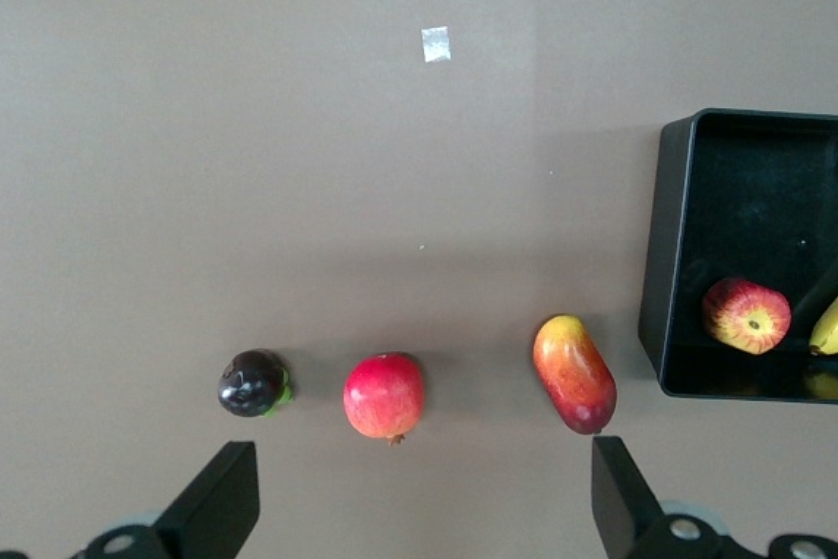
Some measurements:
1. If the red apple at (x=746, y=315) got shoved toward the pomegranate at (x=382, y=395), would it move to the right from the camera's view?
no
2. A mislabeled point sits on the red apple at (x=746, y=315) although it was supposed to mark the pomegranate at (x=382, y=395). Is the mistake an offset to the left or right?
right
